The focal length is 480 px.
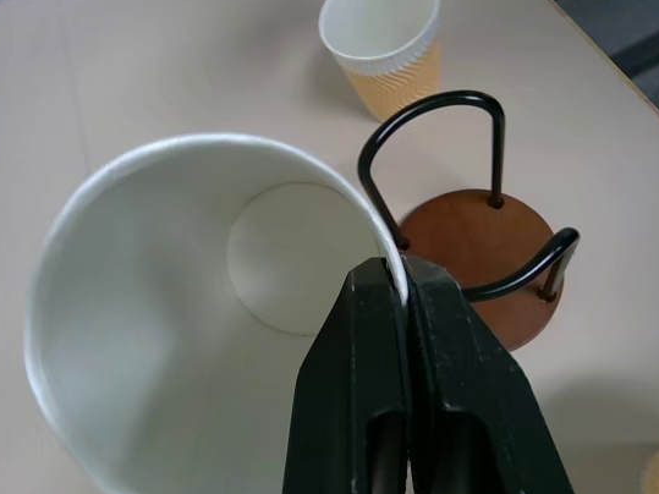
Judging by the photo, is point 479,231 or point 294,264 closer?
point 294,264

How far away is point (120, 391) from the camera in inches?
3.76

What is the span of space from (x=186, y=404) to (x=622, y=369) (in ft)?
0.803

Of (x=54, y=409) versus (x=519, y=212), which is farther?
(x=519, y=212)

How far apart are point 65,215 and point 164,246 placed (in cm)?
3.9

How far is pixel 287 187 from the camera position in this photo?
139mm

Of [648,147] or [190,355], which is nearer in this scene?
[190,355]

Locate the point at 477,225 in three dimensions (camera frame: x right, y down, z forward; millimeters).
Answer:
(91, -13, 295)

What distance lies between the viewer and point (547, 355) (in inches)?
10.65

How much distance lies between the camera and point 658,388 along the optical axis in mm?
252

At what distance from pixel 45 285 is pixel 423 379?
0.205 feet

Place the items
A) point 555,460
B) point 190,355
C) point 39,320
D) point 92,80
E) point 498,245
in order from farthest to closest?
1. point 92,80
2. point 498,245
3. point 190,355
4. point 39,320
5. point 555,460

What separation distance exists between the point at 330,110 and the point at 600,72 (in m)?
0.187

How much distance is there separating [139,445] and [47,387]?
2.0cm

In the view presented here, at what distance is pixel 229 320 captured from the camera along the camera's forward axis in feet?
0.477

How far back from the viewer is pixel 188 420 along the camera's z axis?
10.6 centimetres

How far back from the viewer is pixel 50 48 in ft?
1.638

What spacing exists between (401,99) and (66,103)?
0.335 m

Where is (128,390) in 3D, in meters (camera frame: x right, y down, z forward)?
(-0.040, 0.029, 0.098)

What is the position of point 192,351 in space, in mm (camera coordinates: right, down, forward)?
(-35, 27, 125)

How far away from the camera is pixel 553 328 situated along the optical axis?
0.897ft

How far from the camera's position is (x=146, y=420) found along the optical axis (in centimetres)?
9.7

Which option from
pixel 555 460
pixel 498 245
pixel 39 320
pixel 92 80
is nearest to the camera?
pixel 555 460
